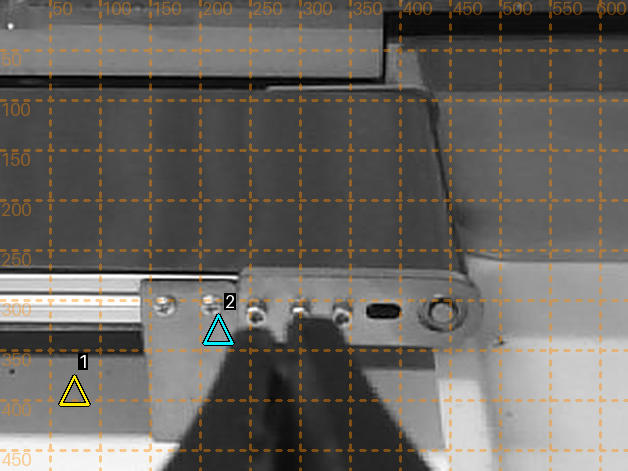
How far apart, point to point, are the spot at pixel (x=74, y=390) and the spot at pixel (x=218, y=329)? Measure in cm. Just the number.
8.3
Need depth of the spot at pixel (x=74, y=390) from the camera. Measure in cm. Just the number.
40.4
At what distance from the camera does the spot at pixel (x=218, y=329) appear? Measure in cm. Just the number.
35.4
